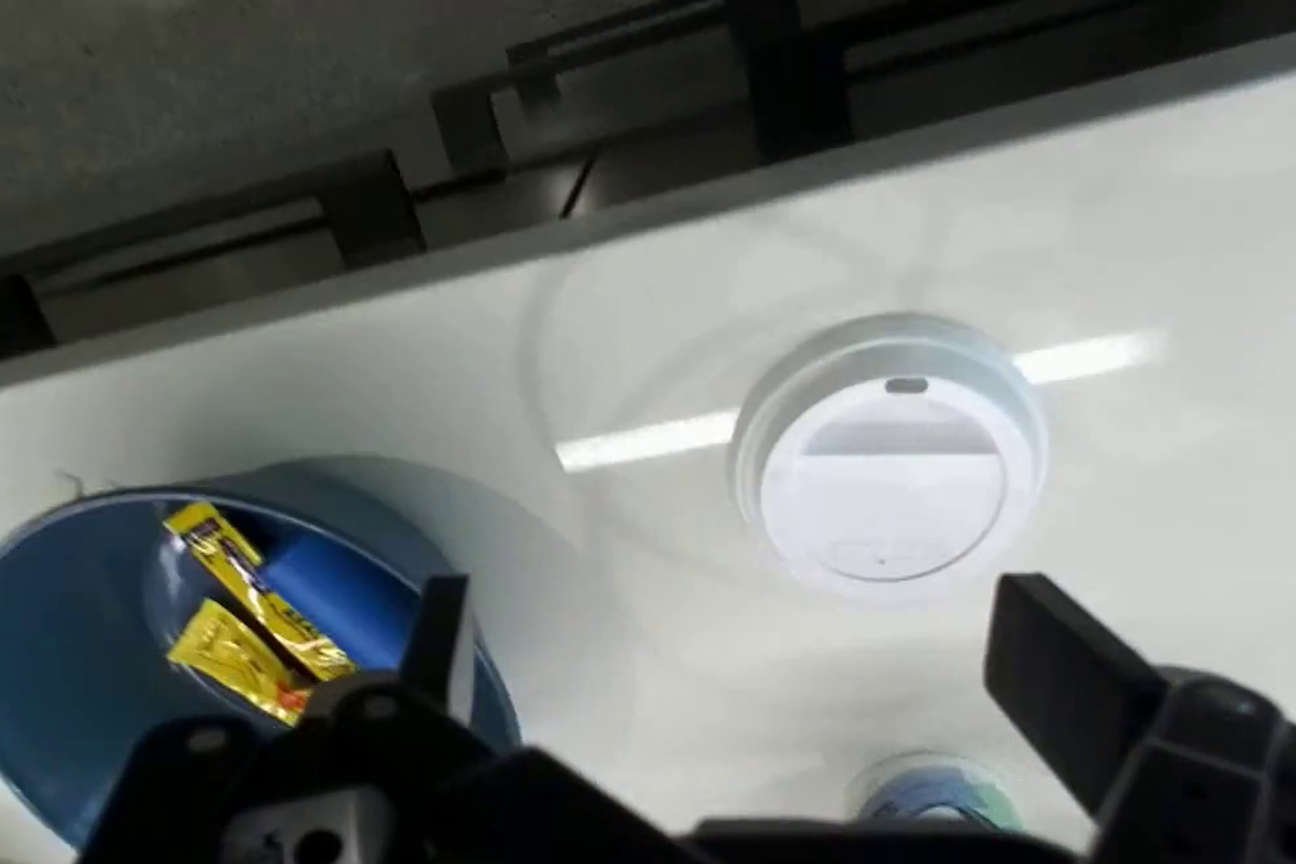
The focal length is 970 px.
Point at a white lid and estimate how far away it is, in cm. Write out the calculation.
Location: (891, 430)
Opposite edges: (777, 553), (1009, 358)
Size in pixels = sqrt((1009 - 777)^2 + (553 - 358)^2) = 303 px
Real size ≈ 8.7 cm
Depth = focal length * real size / size in pixels = 970 * 8.7 / 303 = 27.9 cm
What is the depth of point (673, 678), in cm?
34.5
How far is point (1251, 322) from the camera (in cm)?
26.1
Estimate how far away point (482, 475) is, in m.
0.318
